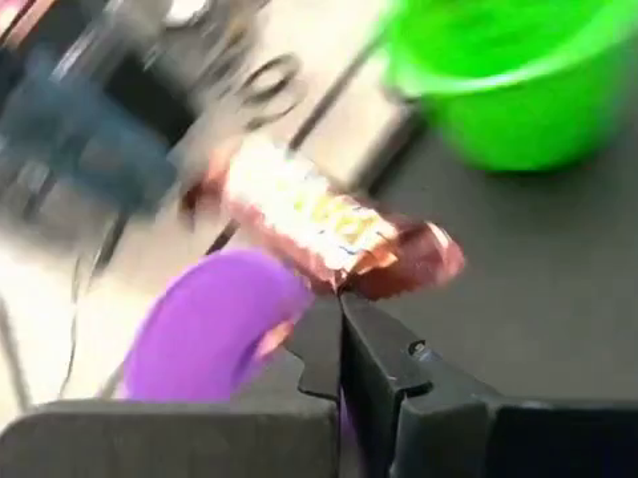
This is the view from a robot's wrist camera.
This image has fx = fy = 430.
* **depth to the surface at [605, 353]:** 28 centimetres
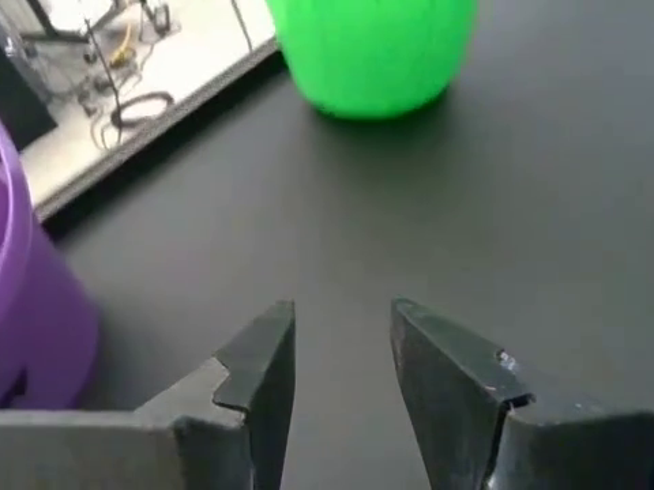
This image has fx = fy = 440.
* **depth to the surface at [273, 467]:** 8 centimetres
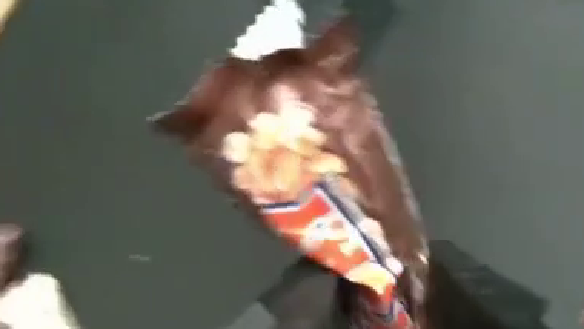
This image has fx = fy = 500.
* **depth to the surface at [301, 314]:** 7 centimetres
